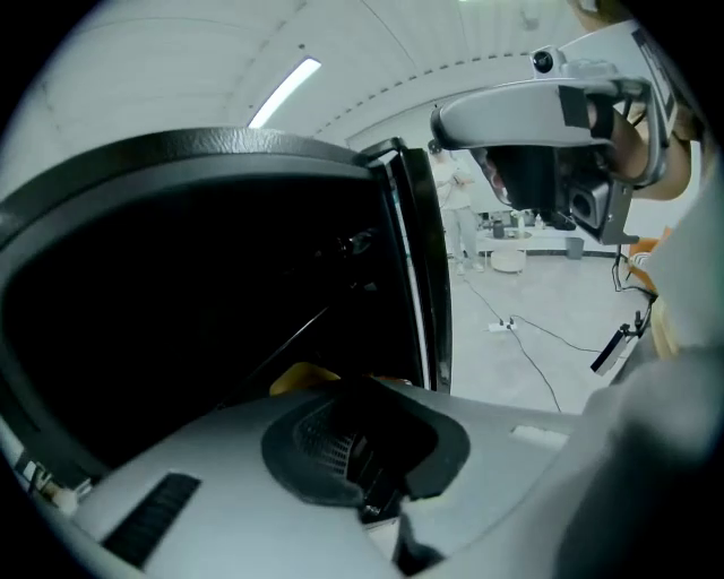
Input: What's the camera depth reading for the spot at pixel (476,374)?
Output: about 0.90m
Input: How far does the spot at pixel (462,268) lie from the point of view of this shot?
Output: about 2.32m
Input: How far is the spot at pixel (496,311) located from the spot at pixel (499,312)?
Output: about 0.03m
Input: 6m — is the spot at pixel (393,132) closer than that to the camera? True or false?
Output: true
